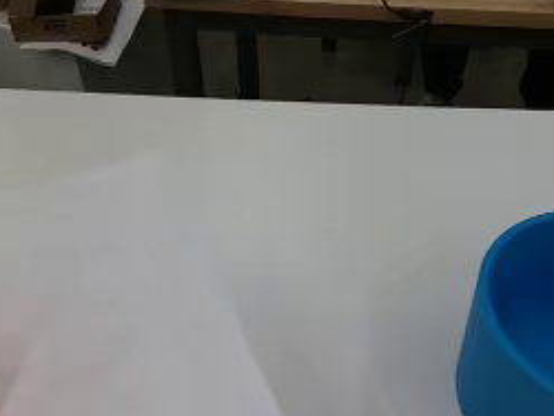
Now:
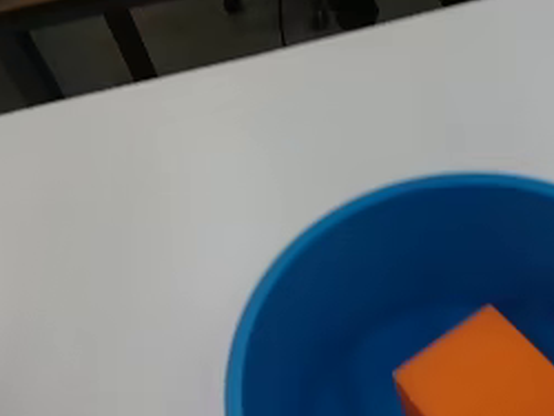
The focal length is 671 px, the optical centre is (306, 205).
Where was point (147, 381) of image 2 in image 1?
[364, 296]
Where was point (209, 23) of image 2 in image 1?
[304, 56]
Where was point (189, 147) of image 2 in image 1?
[389, 156]
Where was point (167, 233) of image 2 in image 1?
[374, 209]
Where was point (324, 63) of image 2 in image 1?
[492, 124]
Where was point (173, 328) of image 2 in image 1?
[381, 269]
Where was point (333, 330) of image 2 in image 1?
[509, 290]
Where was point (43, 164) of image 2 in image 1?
[280, 141]
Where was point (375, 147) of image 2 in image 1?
[527, 190]
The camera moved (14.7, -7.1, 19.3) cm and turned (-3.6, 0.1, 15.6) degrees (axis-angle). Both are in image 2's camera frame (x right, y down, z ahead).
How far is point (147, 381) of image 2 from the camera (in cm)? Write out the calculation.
In image 1: (364, 296)
Lens distortion: small
Corrected for the turn = (364, 296) rotated by (3.6, -0.1, -15.6) degrees = (379, 235)
Shift in x = 379 - 147 = 232 px
Pixels from centre = 379 - 306 = 73 px
Depth = (focal length * move right - pixels from centre * move ahead) / shift = (671 * 14.7 - 73 * 19.3) / 232 = (9863.7 - 1408.9) / 232 = 8454.8 / 232 = 36.4 cm
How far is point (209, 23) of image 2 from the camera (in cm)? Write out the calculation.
In image 1: (304, 56)
Lens distortion: small
Corrected for the turn = (304, 56) rotated by (3.6, -0.1, -15.6) degrees = (256, 18)
Shift in x = 256 - 209 = 47 px
Pixels from centre = 256 - 306 = -50 px
Depth = (focal length * move right - pixels from centre * move ahead) / shift = (671 * 14.7 - (-50) * 19.3) / 47 = (9863.7 - (-965)) / 47 = 10828.7 / 47 = 230.4 cm
